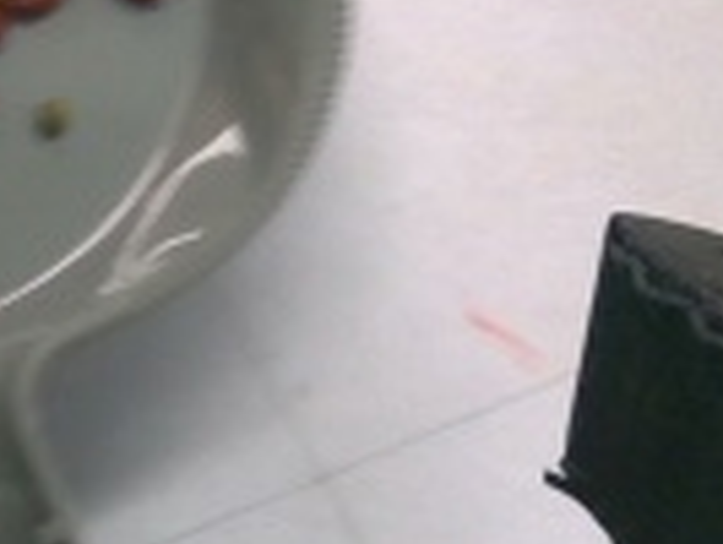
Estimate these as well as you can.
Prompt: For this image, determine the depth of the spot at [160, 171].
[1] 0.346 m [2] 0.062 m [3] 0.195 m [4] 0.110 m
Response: [3]

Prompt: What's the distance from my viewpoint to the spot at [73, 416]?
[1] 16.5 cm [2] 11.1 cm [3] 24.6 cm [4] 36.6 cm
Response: [1]

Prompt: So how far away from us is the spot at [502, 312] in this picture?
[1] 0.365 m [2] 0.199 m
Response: [2]

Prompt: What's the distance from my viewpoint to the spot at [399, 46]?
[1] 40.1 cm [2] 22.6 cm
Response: [2]

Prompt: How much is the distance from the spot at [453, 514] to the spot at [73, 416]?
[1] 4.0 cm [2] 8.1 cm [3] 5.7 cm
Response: [3]

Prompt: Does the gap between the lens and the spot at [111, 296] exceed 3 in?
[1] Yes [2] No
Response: [1]

